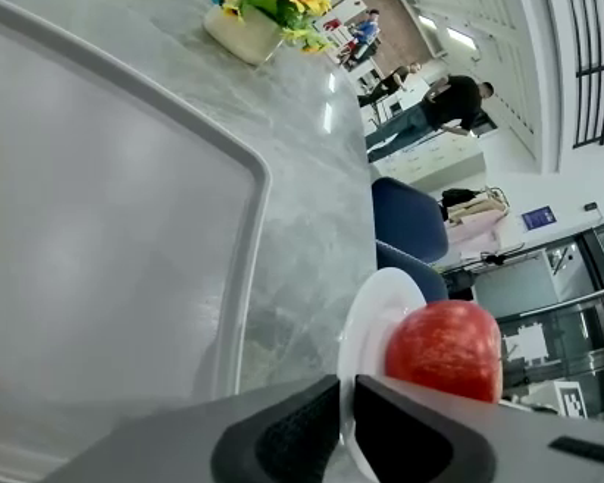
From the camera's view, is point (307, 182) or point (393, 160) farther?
point (393, 160)

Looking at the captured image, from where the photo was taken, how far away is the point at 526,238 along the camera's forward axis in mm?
2105

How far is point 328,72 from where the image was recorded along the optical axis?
2.031 ft

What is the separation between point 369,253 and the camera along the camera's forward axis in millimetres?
377

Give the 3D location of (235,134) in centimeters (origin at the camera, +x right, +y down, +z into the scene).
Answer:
(-7.7, -12.2, 24.8)

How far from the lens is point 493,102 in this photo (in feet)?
10.29

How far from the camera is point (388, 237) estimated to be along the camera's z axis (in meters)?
0.67

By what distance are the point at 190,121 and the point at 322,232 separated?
0.640ft

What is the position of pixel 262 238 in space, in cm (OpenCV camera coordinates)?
(-3.9, -0.3, 22.2)

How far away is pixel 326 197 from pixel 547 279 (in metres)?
3.62

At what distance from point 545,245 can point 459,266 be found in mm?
1444

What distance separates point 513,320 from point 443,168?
2.61m

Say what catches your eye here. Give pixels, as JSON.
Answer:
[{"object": "plate", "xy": [371, 326]}, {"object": "apple", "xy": [446, 350]}]

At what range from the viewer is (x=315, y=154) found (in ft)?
1.18

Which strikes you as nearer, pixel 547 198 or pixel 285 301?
pixel 285 301

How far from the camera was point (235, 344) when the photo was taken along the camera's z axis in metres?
0.14

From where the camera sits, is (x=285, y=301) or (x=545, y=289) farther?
(x=545, y=289)

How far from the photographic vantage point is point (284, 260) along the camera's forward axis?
0.760 ft
